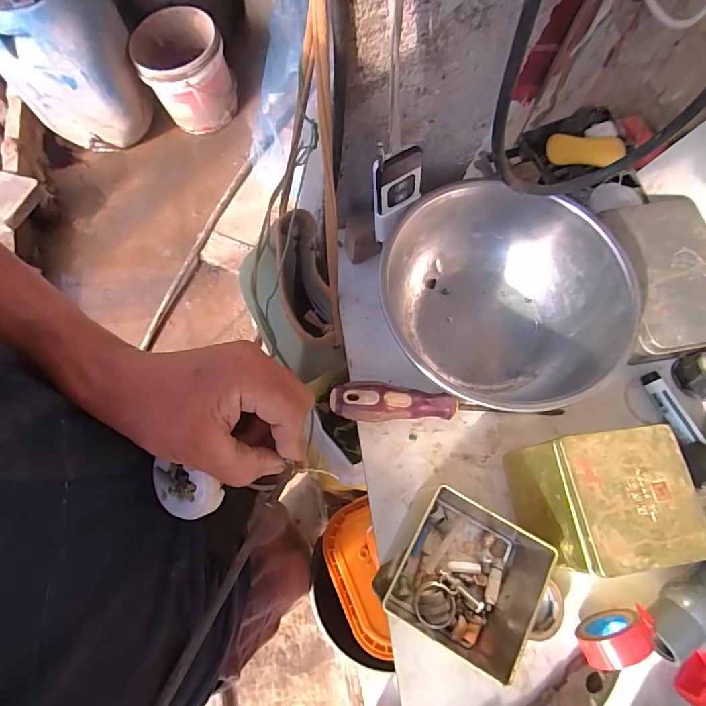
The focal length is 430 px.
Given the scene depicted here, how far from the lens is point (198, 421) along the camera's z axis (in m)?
0.249

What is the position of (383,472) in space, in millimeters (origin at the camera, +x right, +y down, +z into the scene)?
(26, 100, 362)

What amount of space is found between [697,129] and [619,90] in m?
0.144

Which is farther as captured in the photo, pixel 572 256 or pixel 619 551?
pixel 572 256

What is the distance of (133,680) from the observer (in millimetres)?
237

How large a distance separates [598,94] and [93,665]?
2.204 feet

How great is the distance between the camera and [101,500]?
251mm

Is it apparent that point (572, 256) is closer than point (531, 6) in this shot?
No

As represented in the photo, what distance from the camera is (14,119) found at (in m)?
1.707

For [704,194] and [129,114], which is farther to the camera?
[129,114]

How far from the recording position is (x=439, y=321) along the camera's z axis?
0.414m

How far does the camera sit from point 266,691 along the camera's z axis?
1.138m

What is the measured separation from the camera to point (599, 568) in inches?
10.12

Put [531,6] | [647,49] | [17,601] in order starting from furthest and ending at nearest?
[647,49], [531,6], [17,601]

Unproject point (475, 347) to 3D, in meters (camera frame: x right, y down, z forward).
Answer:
(0.115, -0.005, 0.408)

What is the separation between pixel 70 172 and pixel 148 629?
2046mm

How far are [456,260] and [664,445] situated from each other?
0.229 metres

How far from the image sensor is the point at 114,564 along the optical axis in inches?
9.97

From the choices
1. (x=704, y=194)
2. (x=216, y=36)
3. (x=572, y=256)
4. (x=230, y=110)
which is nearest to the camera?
(x=572, y=256)

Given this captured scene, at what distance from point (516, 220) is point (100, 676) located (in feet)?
1.429

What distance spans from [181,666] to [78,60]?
1770 mm

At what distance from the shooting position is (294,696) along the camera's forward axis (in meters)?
1.129

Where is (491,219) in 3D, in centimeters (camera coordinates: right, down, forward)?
(12.8, -12.3, 40.0)
